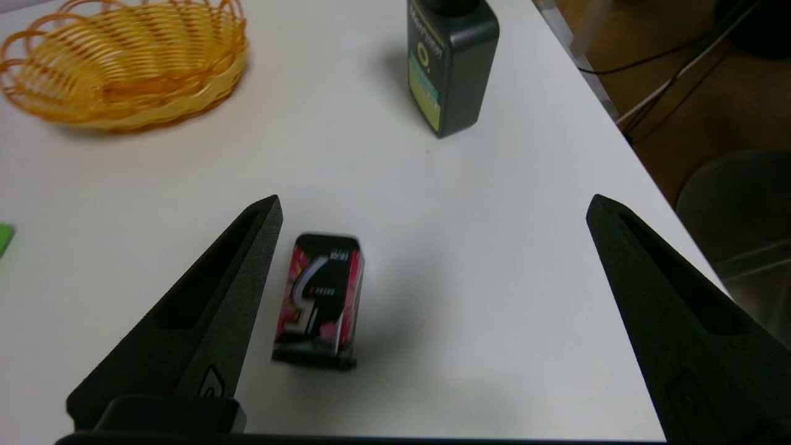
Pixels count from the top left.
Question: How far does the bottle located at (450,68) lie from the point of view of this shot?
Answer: 23.7 cm

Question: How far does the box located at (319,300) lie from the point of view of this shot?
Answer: 22.5 cm

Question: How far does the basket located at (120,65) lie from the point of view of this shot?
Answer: 32.7 cm

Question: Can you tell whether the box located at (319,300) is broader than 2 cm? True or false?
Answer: true

